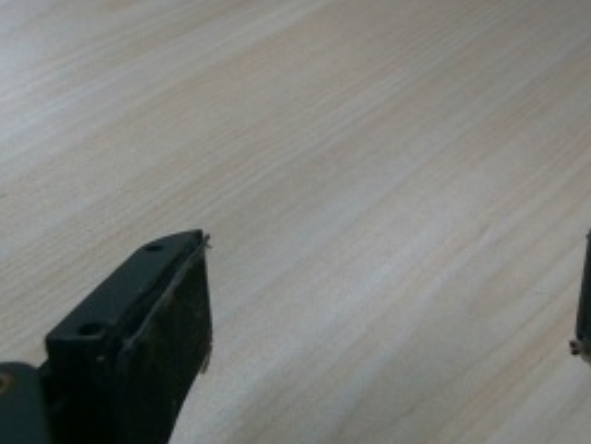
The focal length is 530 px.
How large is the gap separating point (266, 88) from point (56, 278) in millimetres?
90

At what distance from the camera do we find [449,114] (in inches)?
6.87

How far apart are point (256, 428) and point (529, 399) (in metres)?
0.067

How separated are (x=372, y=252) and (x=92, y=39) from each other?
0.437 feet

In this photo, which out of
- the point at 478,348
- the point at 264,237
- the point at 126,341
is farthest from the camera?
the point at 264,237

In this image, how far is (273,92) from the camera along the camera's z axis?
183 millimetres

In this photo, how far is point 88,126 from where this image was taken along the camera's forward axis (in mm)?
178

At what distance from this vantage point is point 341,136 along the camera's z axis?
0.562 feet

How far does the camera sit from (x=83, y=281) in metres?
0.148

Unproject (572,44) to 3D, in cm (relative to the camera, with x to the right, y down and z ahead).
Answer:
(10.8, -6.9, 19.2)

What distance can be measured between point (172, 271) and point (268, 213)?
0.230 ft

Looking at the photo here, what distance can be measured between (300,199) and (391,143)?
37 mm

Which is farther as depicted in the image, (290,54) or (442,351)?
(290,54)

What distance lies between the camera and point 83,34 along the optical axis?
202mm

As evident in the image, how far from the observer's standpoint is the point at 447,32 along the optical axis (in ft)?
0.648

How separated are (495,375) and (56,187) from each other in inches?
5.36

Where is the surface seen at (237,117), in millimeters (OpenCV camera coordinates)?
(-19, -35, 178)

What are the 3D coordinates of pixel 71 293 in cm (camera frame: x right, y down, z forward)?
(-5.9, 1.9, 14.6)

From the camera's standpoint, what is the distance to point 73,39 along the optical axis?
0.201m

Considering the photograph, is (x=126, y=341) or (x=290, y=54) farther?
(x=290, y=54)

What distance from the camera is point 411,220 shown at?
0.501ft

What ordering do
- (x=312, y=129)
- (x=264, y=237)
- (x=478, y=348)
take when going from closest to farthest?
1. (x=478, y=348)
2. (x=264, y=237)
3. (x=312, y=129)

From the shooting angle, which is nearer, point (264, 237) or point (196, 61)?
point (264, 237)
